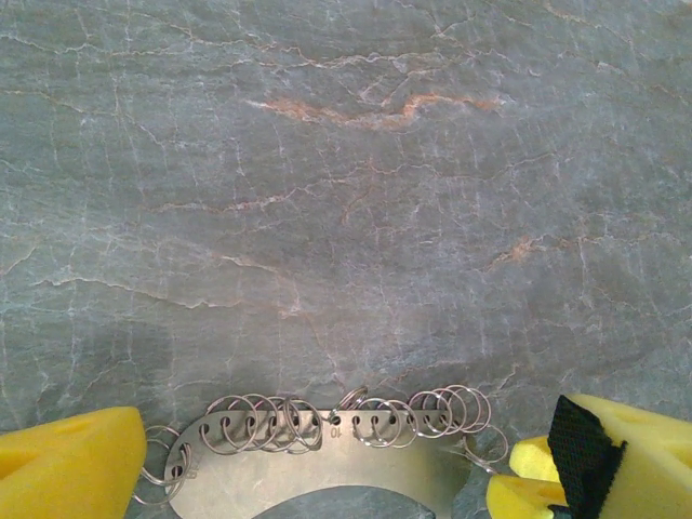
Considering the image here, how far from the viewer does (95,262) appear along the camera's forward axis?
0.166 m

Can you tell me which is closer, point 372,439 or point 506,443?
point 372,439

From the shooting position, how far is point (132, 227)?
6.87 inches

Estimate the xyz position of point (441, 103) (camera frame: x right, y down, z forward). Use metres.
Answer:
(0.063, -0.098, 0.265)

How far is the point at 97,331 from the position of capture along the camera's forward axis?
0.162 meters

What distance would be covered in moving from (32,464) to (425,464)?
184mm

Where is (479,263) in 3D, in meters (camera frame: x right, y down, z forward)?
(0.083, 0.002, 0.253)

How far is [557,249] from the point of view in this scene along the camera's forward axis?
0.942ft

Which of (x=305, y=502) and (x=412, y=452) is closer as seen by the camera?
(x=305, y=502)

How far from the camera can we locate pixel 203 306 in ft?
0.594

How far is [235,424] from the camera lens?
0.176 meters

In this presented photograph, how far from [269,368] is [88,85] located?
14.3 centimetres

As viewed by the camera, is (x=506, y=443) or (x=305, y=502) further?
(x=506, y=443)

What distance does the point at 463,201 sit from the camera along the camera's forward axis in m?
0.257

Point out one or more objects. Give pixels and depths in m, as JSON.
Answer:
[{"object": "grey table", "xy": [346, 162], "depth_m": 0.226}]

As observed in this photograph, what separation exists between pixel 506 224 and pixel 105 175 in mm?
224

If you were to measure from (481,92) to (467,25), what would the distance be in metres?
0.050

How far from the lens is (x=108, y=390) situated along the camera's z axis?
0.526 ft
